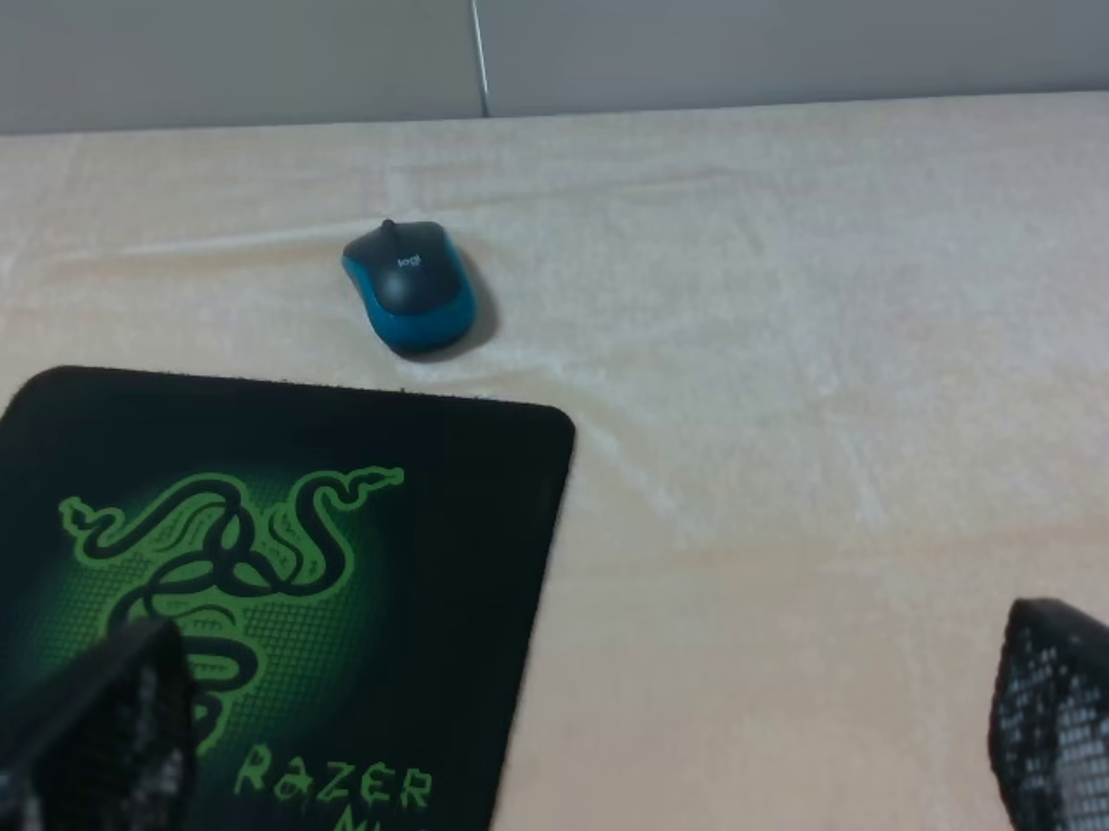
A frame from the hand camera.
(1) Confirm or deny: the mouse is wider than 11 cm.
A. No
B. Yes
Solution: A
